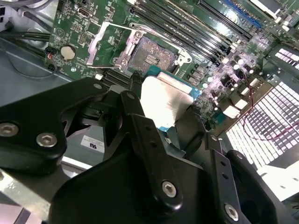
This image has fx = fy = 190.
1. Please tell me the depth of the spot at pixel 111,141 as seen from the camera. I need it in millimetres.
105 mm
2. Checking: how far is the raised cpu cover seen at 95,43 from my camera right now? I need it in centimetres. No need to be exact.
22 cm
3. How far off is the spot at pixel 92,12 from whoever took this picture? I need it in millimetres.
243 mm
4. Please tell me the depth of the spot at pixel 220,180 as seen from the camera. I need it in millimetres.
78 mm
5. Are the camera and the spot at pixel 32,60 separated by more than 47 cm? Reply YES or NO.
NO
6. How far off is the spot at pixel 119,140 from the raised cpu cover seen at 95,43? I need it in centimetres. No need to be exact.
16 cm
